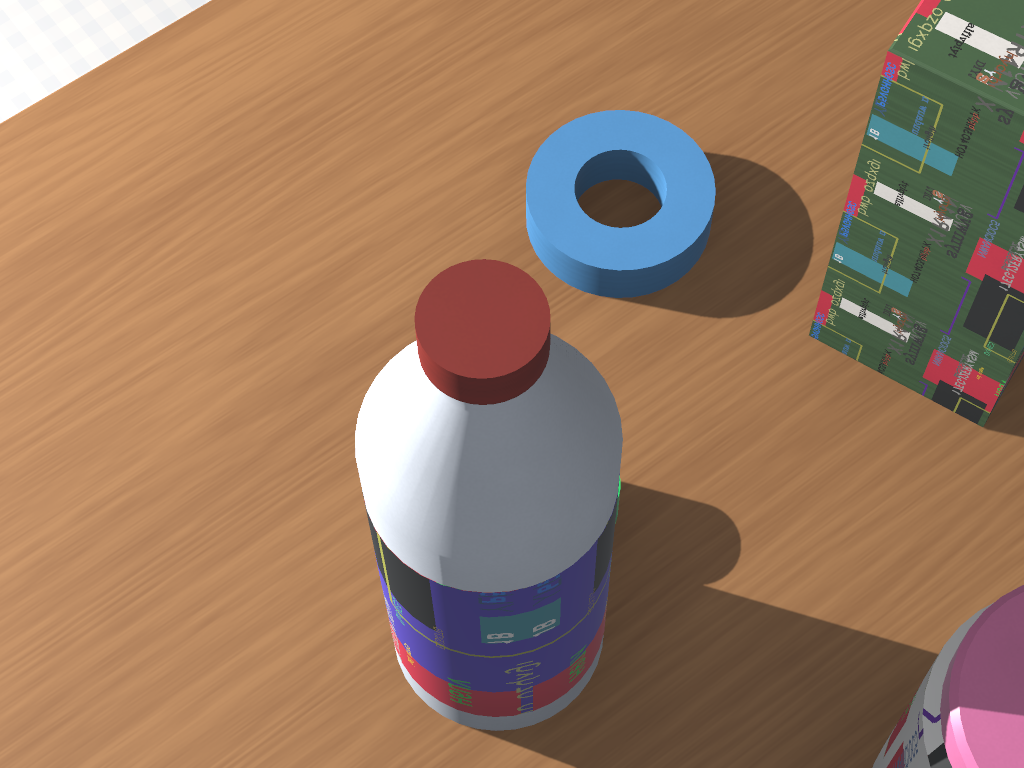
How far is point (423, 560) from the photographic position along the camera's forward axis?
1.511 feet

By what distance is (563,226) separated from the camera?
0.64m

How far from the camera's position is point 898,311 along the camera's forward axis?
0.59 meters

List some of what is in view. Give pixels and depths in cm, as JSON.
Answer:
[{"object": "bottle", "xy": [491, 500], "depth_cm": 43.9}]

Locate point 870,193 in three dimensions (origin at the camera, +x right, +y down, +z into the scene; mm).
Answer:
(106, -56, 552)

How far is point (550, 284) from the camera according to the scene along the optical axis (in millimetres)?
650

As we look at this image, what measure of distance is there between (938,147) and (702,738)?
19.4 cm

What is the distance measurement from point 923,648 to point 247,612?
0.21 metres

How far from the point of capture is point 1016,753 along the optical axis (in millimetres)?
452

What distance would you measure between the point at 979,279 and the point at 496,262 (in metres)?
0.20

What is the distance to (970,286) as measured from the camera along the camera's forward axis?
56.1cm

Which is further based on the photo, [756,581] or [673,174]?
[673,174]

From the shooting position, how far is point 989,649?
464 millimetres

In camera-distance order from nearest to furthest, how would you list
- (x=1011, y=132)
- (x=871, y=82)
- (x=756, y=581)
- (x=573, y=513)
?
(x=573, y=513), (x=1011, y=132), (x=756, y=581), (x=871, y=82)

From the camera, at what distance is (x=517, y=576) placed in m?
0.46

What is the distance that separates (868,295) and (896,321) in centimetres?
1.3

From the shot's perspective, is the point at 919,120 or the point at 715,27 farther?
the point at 715,27

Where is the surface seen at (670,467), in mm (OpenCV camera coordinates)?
(53, 28, 618)
